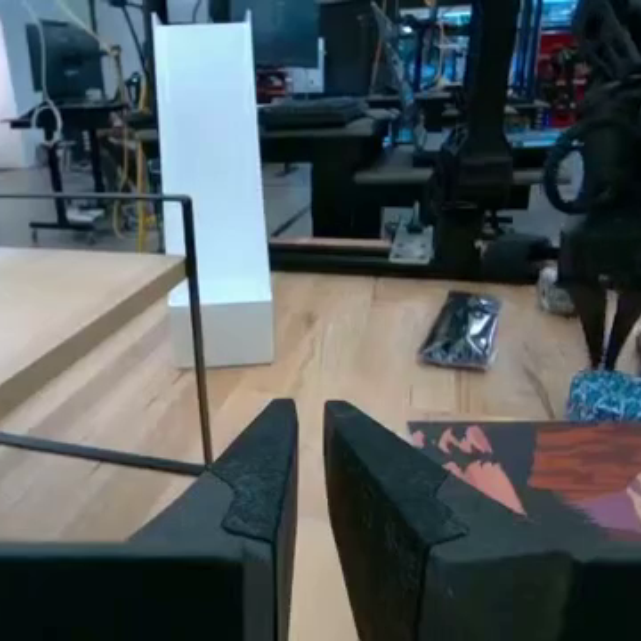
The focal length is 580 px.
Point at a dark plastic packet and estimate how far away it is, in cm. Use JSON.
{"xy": [460, 339], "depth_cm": 53.9}
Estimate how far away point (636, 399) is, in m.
0.370
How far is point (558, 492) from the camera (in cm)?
28.1
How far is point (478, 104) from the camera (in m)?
0.622
